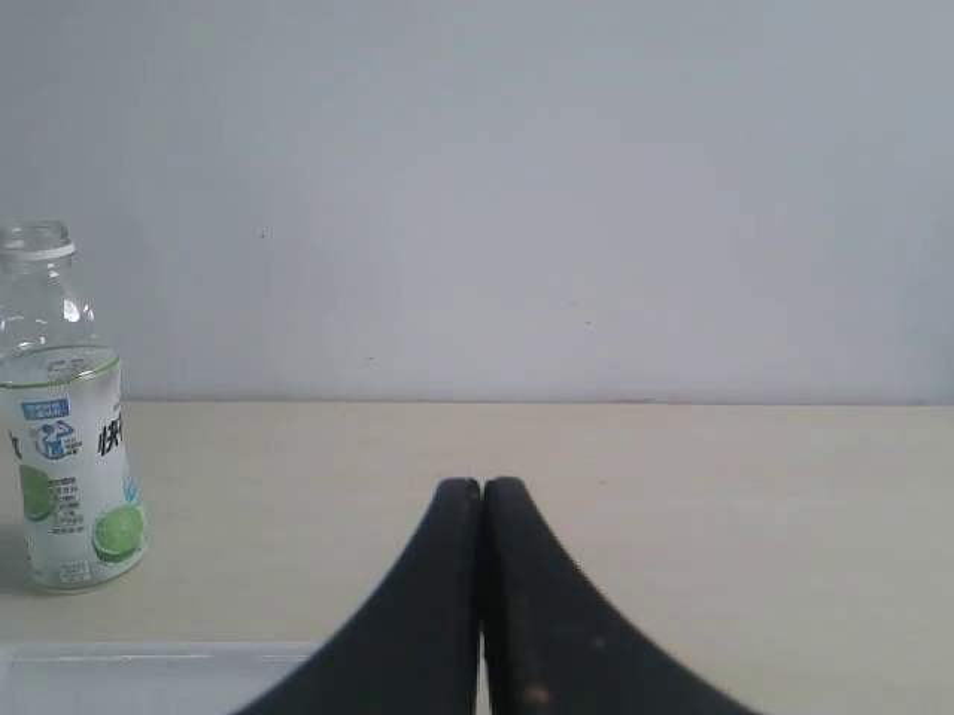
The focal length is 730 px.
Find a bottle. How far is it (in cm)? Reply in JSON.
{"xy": [67, 447], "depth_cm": 40.9}
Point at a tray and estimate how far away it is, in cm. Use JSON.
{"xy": [149, 678], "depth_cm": 37.5}
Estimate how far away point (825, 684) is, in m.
0.365
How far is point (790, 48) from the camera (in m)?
0.557
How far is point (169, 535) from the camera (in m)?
0.486
